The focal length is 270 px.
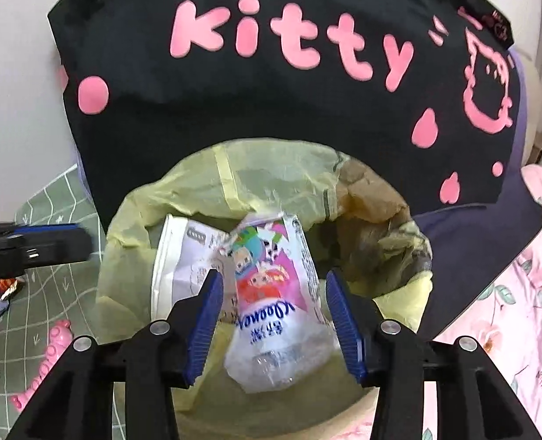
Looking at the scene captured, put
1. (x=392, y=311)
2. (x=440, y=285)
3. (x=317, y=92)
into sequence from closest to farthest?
(x=392, y=311)
(x=317, y=92)
(x=440, y=285)

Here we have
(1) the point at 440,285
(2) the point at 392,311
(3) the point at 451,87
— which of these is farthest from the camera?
(1) the point at 440,285

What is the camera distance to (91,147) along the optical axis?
20.9 cm

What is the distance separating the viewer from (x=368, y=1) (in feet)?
0.748

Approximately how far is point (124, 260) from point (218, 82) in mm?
164

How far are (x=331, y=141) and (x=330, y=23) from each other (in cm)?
12.9

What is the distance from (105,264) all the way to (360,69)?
29.5 centimetres

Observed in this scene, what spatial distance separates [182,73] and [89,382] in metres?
0.230

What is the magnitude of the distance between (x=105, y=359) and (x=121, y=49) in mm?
244

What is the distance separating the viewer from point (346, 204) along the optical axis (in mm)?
173

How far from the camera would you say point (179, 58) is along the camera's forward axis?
198 mm

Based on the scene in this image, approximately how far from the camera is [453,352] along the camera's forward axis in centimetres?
6.1

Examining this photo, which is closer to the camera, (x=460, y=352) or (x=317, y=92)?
(x=460, y=352)

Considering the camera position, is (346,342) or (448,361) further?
(346,342)

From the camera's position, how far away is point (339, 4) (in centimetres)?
21.3

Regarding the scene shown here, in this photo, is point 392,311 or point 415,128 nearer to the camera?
point 392,311

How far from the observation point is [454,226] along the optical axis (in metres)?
0.485

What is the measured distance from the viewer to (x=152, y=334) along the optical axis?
0.070 m

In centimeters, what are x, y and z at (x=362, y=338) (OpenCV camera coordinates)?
(2.7, 3.6, 7.3)

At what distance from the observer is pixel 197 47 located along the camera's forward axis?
0.650 feet

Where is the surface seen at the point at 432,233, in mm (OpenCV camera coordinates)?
(317, 30, 464)

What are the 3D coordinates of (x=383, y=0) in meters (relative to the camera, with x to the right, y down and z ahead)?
(0.144, -0.280, 0.240)

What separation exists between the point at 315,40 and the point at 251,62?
7.1 centimetres
